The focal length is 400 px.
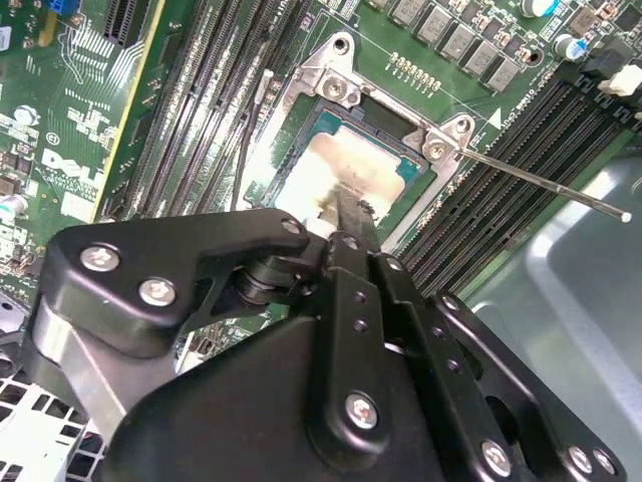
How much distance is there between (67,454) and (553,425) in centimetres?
25.4

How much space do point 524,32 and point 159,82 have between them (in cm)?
12.9

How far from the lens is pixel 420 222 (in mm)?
181

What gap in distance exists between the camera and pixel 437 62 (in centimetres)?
14.4

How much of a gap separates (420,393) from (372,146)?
0.099m

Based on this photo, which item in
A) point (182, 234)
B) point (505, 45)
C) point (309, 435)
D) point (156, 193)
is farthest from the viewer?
point (156, 193)

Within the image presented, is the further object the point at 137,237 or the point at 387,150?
the point at 387,150

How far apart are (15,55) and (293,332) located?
0.149 meters

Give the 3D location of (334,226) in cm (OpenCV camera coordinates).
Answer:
(0.5, -0.4, 14.1)

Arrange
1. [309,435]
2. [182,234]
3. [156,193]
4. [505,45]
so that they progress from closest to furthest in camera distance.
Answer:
[309,435] < [182,234] < [505,45] < [156,193]

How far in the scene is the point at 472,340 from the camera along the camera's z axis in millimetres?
107

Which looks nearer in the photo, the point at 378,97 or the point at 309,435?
the point at 309,435

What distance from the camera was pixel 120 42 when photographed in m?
0.133

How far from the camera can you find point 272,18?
13.6 cm

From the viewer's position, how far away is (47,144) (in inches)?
6.37

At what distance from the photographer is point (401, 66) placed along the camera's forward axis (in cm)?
14.5

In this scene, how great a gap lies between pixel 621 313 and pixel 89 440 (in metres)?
0.282

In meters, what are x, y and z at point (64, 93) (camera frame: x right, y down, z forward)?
(-0.098, -0.056, 0.151)

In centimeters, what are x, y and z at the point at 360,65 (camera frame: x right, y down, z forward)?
(1.5, -6.3, 14.5)

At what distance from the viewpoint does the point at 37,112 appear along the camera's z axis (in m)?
0.155

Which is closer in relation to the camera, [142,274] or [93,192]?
[142,274]

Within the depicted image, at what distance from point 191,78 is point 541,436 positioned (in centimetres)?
15.3

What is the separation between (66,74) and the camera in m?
0.147
